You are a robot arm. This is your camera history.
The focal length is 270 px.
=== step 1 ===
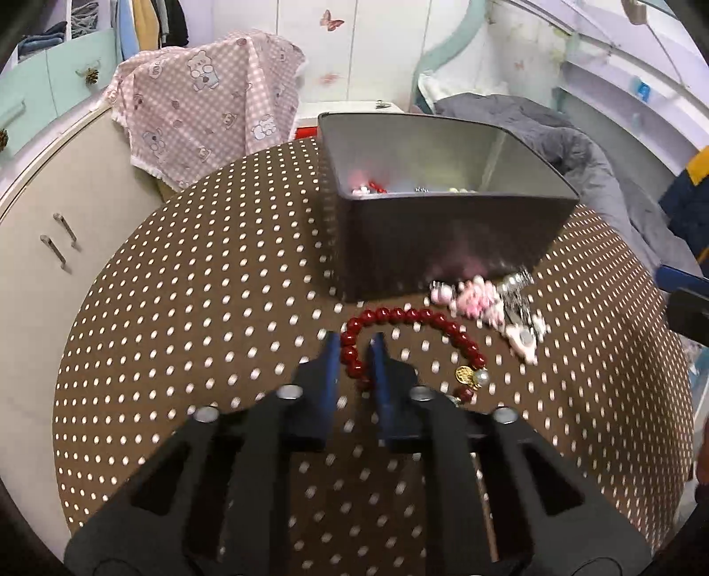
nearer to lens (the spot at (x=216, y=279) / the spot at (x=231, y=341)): The spot at (x=231, y=341)
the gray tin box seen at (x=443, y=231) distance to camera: 4.4 in
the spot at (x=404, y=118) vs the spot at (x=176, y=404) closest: The spot at (x=176, y=404)
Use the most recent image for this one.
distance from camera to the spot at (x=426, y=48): 43.6 in
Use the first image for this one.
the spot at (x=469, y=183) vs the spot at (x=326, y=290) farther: The spot at (x=469, y=183)
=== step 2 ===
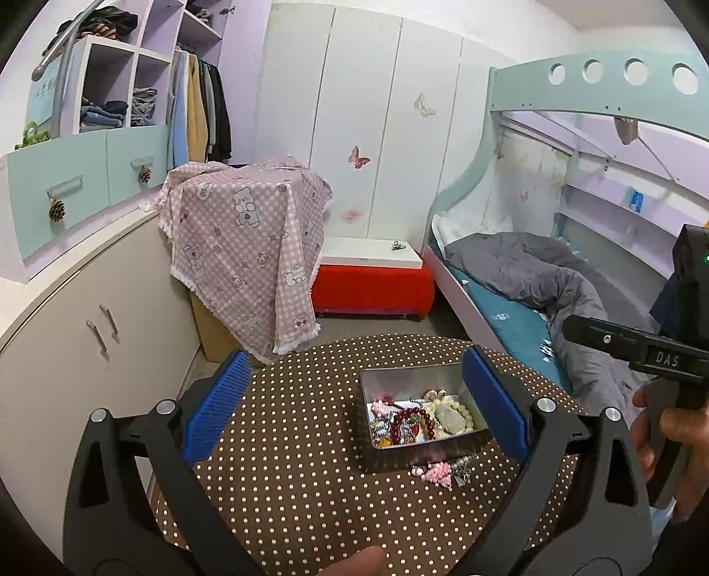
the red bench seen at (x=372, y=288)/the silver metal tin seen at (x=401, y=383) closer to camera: The silver metal tin
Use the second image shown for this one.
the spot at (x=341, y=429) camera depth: 10.6 in
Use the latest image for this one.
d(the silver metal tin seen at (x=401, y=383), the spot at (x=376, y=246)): 53.4 in
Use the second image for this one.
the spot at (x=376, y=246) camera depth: 63.4 in
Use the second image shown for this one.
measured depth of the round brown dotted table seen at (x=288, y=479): 8.0 in
